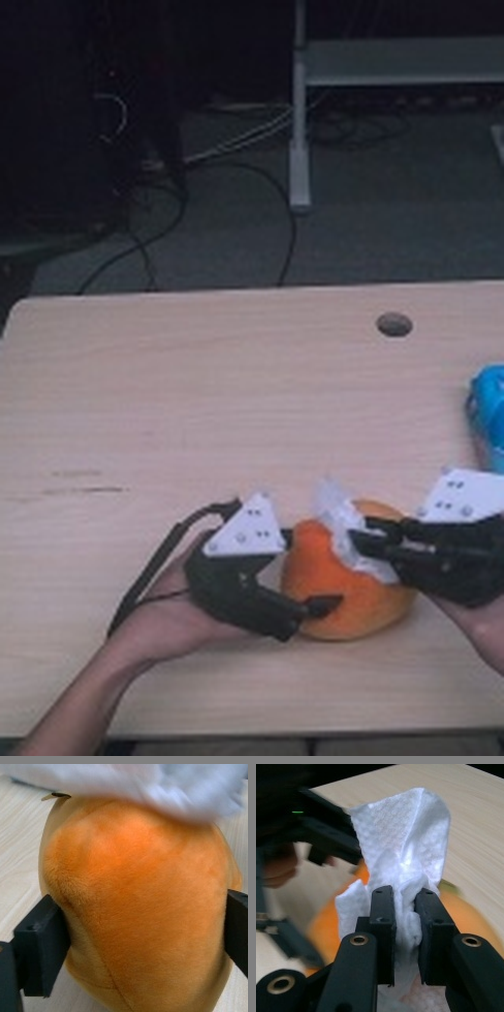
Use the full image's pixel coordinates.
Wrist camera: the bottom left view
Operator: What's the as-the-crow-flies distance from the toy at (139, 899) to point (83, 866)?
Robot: 0.019 m
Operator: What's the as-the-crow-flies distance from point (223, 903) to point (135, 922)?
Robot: 0.036 m
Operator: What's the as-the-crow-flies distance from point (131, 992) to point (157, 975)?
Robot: 0.011 m
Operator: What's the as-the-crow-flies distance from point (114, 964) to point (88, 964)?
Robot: 0.011 m
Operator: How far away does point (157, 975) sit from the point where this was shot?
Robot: 0.073 m
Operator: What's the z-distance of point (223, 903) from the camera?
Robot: 0.082 m
